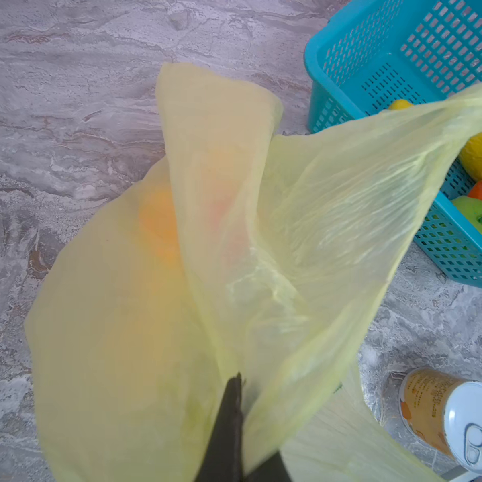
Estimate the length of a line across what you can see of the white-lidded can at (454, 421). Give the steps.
Physical size ≈ 7.4 cm
Endpoints: (437, 449), (480, 382)
Apparent size = √((480 − 437)² + (449 − 382)²) = 80 px
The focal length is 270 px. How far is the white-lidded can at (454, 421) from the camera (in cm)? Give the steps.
Distance from the camera = focal length × physical size / apparent size = 270 × 7.4 / 80 = 25.0 cm
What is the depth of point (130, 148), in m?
0.332
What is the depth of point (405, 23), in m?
0.381
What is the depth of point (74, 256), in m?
0.294
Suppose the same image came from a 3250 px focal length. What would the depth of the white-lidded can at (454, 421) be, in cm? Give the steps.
Distance from the camera = focal length × physical size / apparent size = 3250 × 7.4 / 80 = 300.6 cm
